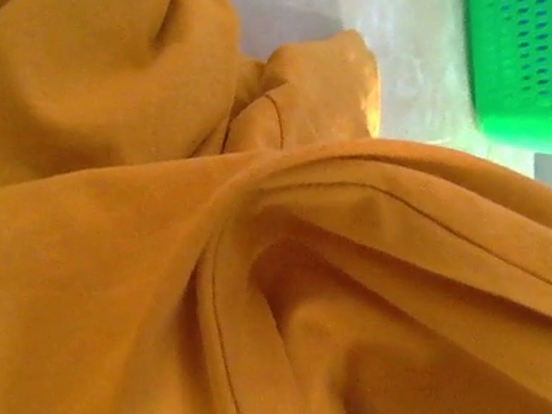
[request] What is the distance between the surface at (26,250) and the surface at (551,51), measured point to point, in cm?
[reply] Close to 36.6 cm.
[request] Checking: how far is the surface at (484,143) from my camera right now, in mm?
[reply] Close to 474 mm.
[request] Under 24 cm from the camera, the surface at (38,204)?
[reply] Yep.
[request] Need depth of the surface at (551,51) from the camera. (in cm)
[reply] About 38.7 cm from the camera.
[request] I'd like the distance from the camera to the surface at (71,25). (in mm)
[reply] Its depth is about 160 mm.
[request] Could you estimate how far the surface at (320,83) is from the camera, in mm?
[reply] 237 mm from the camera.
